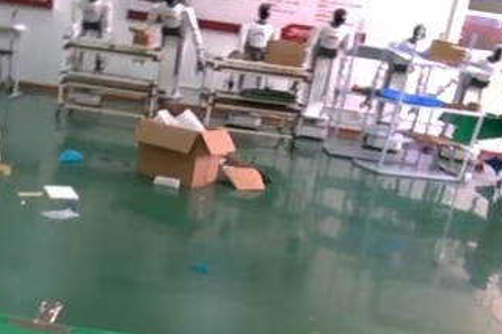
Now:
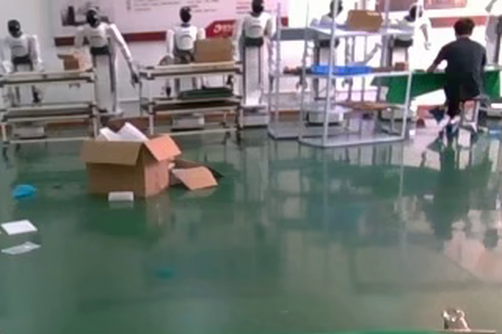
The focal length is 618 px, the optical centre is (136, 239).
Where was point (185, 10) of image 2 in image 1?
[265, 7]
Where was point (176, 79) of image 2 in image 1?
[241, 74]
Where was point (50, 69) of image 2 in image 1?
[118, 41]
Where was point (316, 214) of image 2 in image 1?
[354, 237]
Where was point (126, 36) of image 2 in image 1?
[200, 22]
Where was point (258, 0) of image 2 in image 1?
[340, 11]
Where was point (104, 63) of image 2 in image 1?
[172, 45]
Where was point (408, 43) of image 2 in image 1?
[484, 84]
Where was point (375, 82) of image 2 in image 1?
[443, 117]
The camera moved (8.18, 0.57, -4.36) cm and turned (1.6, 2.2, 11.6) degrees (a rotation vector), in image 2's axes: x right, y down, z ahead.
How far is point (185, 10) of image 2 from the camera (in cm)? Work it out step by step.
Match in image 1: (265, 7)
Lens distortion: small
With the camera's turn undone = (265, 7) rotated by (-1.6, -2.2, -11.6) degrees = (193, 9)
Shift in x = 193 − 185 = 8 px, too small to triangulate
Depth by eye ≈ 669.6 cm
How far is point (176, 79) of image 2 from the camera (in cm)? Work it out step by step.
Match in image 1: (241, 74)
Lens distortion: small
With the camera's turn undone = (241, 74) rotated by (-1.6, -2.2, -11.6) degrees = (183, 78)
Shift in x = 183 − 176 = 7 px, too small to triangulate
Depth by eye ≈ 686.1 cm
